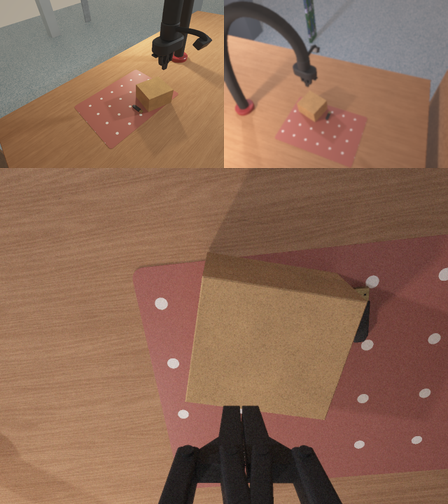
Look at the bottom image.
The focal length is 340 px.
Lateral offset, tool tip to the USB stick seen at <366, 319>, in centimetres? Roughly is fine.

11 cm to the right

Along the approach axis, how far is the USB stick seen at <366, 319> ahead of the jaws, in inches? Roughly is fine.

roughly 6 in

